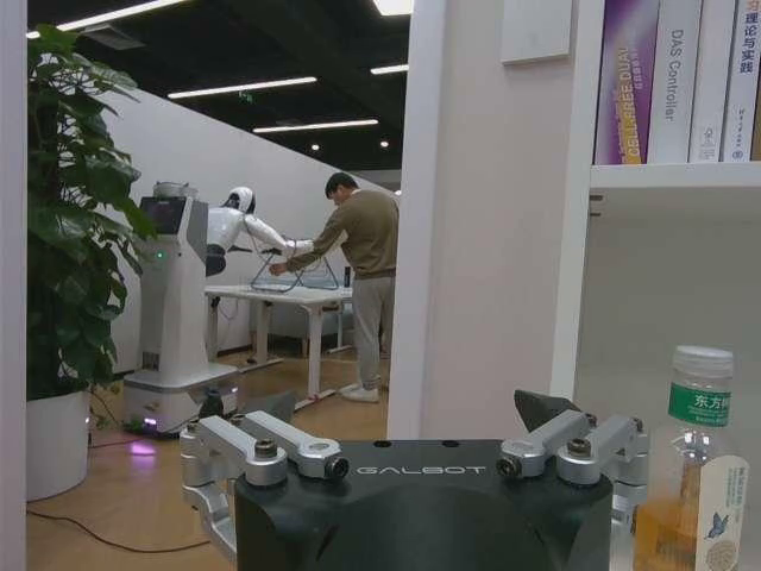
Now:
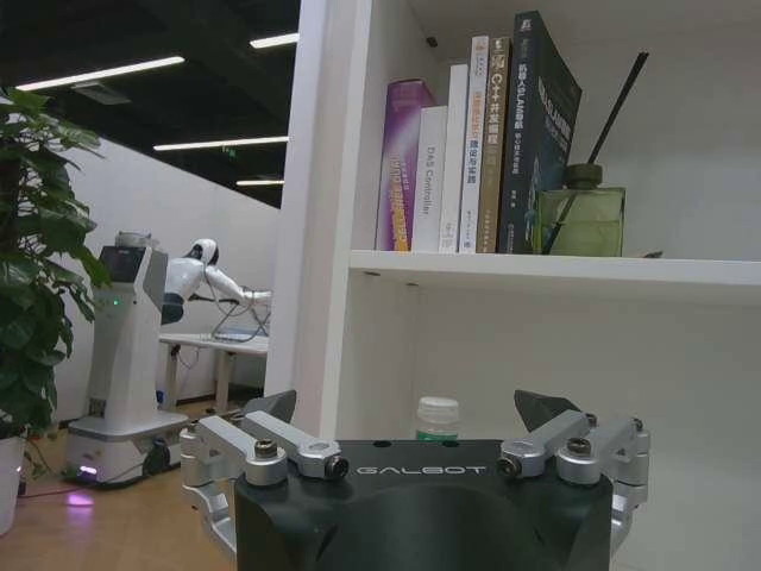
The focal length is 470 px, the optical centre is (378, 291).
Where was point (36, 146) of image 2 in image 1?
[72, 90]
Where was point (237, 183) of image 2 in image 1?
[254, 130]
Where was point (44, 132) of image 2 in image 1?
[78, 74]
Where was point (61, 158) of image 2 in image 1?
[98, 102]
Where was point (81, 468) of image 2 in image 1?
[143, 419]
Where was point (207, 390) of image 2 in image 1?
[246, 341]
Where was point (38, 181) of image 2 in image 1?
[75, 129]
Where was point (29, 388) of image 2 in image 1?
[90, 343]
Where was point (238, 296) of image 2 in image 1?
[280, 246]
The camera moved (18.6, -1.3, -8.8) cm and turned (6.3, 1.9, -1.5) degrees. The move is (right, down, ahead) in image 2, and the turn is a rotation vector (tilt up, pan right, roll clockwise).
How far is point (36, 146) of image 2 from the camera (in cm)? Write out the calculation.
Same point in image 1: (72, 90)
Lens distortion: small
Corrected for the turn = (72, 90) rotated by (-6.3, -1.9, 1.5) degrees = (67, 137)
Shift in x = 67 - 36 = 31 px
Pixels from centre = 67 - 378 = -311 px
Depth = (focal length × move right - pixels from centre × move ahead) / shift = (470 × 18.6 - (-311) × (-8.8)) / 31 = (8742 - 2736.8) / 31 = 6005.2 / 31 = 193.7 cm
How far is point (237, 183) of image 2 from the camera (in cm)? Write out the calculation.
Same point in image 1: (254, 130)
Lens distortion: small
Corrected for the turn = (254, 130) rotated by (-6.3, -1.9, 1.5) degrees = (245, 181)
Shift in x = 245 - 237 = 8 px, too small to triangulate
Depth by eye ≈ 709.0 cm
